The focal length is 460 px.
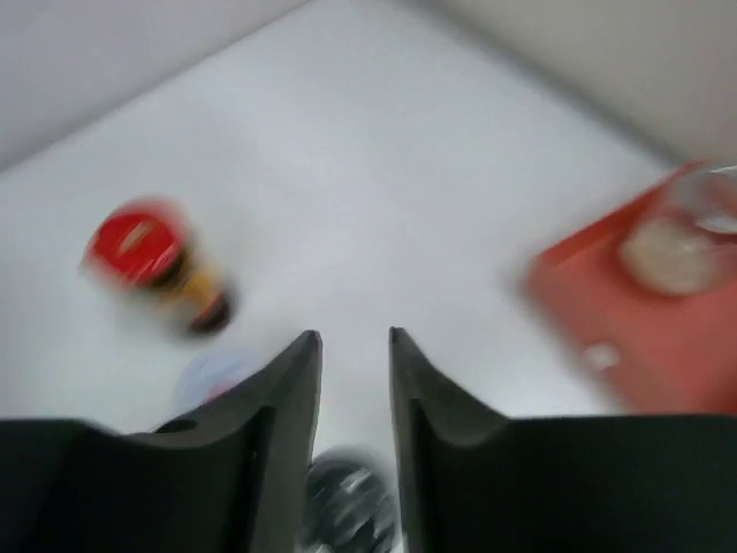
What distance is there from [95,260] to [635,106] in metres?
0.541

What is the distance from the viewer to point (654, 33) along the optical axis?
433 millimetres

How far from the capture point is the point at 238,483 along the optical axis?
0.204 ft

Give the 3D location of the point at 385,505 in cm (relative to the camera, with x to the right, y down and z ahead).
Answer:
(0.8, 11.9, 23.8)

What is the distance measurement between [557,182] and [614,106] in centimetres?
12.0

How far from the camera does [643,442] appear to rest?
32 mm

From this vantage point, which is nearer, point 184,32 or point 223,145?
point 223,145

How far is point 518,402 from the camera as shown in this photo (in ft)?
1.260

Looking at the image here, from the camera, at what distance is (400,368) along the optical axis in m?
0.108

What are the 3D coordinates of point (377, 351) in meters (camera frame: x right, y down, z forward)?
(0.006, 0.065, 0.412)

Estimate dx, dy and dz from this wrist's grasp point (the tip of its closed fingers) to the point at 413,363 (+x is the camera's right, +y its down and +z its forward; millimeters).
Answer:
(16, 1, -40)

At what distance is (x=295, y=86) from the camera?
0.577m

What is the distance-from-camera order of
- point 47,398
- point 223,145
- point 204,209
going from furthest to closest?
point 223,145, point 204,209, point 47,398

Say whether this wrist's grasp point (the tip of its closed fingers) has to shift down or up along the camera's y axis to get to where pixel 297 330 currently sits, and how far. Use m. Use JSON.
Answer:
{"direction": "down", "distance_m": 0.028}

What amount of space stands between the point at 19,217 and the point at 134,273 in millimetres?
318

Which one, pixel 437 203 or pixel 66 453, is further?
pixel 437 203

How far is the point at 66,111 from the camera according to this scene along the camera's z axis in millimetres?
548

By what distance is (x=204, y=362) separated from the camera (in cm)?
31.8

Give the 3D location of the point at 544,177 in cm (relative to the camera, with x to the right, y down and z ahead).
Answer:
(18.8, -11.0, 49.1)

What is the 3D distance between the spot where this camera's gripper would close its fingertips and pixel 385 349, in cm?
26.8

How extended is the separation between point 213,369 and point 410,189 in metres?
0.283

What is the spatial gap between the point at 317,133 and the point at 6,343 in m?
0.387

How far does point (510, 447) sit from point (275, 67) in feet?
2.133

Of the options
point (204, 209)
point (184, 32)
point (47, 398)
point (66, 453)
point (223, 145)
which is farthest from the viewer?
point (184, 32)

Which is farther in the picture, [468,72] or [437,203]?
[468,72]

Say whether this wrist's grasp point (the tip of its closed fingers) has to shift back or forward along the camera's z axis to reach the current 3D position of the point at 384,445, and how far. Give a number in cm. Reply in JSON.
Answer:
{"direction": "forward", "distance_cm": 22.6}

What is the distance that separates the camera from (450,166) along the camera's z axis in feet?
1.653
